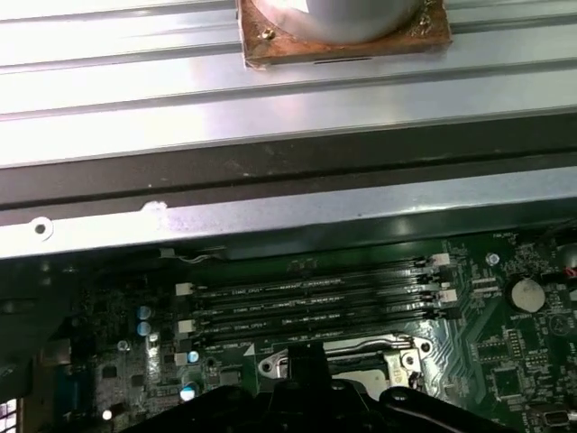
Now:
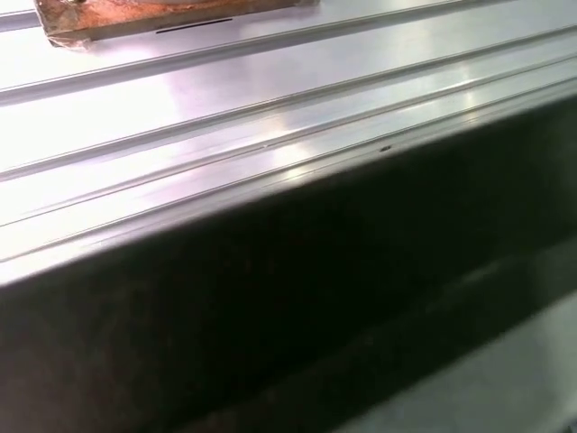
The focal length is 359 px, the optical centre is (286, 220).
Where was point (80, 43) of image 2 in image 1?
[264, 66]
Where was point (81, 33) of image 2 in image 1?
[266, 59]
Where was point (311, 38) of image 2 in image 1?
[434, 78]
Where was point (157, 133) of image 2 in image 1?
[301, 134]
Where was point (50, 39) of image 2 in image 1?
[246, 61]
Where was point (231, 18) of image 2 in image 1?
[371, 57]
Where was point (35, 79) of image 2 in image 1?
[230, 87]
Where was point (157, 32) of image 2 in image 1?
[315, 63]
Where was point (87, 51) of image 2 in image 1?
[266, 72]
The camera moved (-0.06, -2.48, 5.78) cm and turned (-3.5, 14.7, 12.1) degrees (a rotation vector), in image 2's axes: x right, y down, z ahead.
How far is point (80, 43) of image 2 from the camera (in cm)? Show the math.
In image 1: (264, 66)
Lens distortion: small
Without the rotation = (264, 66) rotated by (3.5, -14.7, -12.1) degrees = (128, 48)
Disparity in x = 128 - 80 = 48 px
Pixels from centre = 128 - 286 = -158 px
Depth = (focal length * move right - pixels from centre * move ahead) / disparity = (359 * (-0.06) - (-158) * 5.78) / 48 = (-21.54 - (-913.24)) / 48 = 891.7 / 48 = 18.6 cm
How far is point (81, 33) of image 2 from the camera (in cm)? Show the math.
In image 1: (266, 59)
Lens distortion: small
Without the rotation = (266, 59) rotated by (3.5, -14.7, -12.1) degrees = (129, 40)
Disparity in x = 129 - 81 = 48 px
Pixels from centre = 129 - 286 = -157 px
Depth = (focal length * move right - pixels from centre * move ahead) / disparity = (359 * (-0.06) - (-157) * 5.78) / 48 = (-21.54 - (-907.46)) / 48 = 885.92 / 48 = 18.5 cm
